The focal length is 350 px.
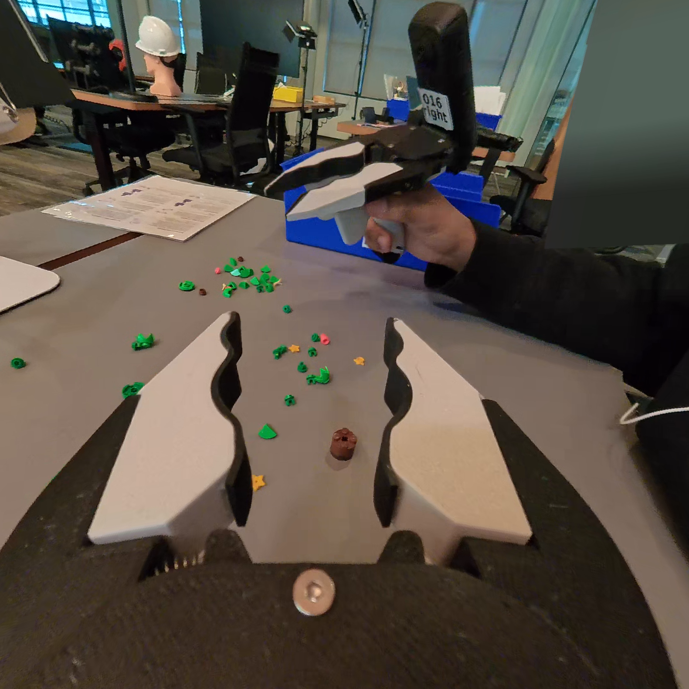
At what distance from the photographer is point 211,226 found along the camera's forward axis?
0.525 metres

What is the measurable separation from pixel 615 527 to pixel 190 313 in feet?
1.191

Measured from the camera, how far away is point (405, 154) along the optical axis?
0.989 feet

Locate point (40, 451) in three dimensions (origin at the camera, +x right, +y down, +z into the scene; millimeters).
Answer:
(-181, 63, 193)

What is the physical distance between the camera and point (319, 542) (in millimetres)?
184

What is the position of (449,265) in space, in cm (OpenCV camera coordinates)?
(11.4, -8.8, 40.3)

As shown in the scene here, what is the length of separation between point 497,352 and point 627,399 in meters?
0.115

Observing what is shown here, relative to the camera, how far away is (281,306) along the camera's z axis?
37.2 centimetres

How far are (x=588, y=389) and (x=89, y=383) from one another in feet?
1.378

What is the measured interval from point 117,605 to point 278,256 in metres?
0.459

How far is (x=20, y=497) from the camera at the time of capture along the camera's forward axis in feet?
0.564

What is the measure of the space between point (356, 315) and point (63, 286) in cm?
30.0

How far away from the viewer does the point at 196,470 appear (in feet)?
0.228

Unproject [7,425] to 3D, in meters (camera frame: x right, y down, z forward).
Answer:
(-0.211, 0.050, 0.203)

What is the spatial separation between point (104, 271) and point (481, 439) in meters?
0.426

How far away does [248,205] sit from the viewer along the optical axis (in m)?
0.641

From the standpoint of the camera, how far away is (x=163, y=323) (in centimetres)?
31.3

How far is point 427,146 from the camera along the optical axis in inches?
12.05
